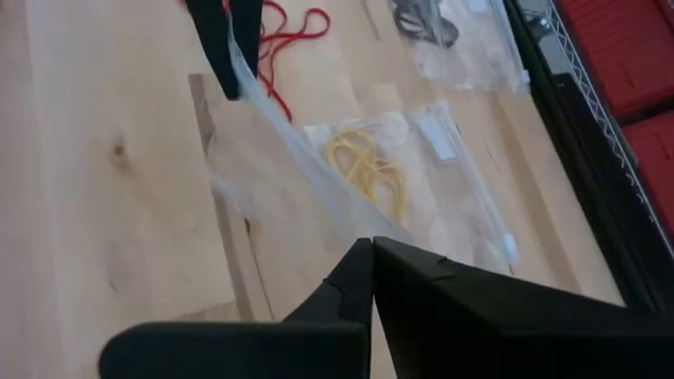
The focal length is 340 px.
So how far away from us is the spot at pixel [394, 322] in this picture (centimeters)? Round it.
8 centimeters
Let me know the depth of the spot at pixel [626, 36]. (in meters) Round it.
1.01 meters
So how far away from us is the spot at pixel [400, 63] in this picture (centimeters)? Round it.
33 centimeters
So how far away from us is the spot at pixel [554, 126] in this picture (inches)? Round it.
15 inches
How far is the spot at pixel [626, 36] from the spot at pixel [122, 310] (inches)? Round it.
54 inches
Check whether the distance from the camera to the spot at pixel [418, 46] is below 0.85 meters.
yes
